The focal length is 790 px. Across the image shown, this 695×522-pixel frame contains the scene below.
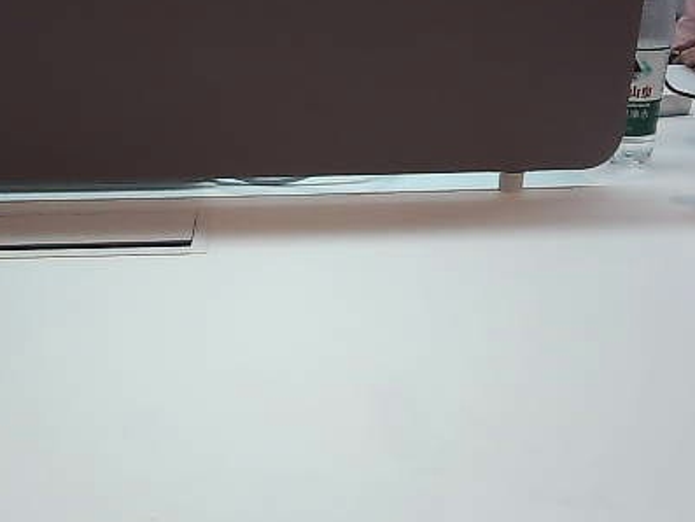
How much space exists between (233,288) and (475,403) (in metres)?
0.21

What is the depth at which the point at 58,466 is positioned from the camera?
38.5cm

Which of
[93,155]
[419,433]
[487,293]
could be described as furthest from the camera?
[93,155]

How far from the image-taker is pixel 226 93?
29.13 inches

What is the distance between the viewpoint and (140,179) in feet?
2.50

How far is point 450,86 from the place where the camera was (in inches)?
30.04

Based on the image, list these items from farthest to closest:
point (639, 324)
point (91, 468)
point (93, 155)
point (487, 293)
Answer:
point (93, 155) → point (487, 293) → point (639, 324) → point (91, 468)

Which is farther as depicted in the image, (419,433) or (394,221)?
(394,221)

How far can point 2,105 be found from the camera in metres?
0.72

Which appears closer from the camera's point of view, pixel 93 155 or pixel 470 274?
pixel 470 274

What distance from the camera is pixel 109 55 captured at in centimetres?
71.3

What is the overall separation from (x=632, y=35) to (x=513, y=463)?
502 millimetres

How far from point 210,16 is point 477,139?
27.8 cm

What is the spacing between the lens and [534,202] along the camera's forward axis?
77.6 centimetres

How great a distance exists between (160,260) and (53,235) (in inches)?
4.67

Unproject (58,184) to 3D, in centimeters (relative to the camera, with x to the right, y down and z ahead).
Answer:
(-28.8, -7.6, 77.5)

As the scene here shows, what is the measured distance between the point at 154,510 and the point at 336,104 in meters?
0.48

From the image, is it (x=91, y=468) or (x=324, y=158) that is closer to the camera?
(x=91, y=468)

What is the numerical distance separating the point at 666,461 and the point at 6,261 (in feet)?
1.62

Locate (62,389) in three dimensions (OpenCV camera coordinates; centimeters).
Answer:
(-16.7, 7.5, 45.1)

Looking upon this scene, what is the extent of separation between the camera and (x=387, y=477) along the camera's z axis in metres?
0.39

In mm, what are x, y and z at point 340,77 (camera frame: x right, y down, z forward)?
(-7, -169, 746)

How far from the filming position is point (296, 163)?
779 mm
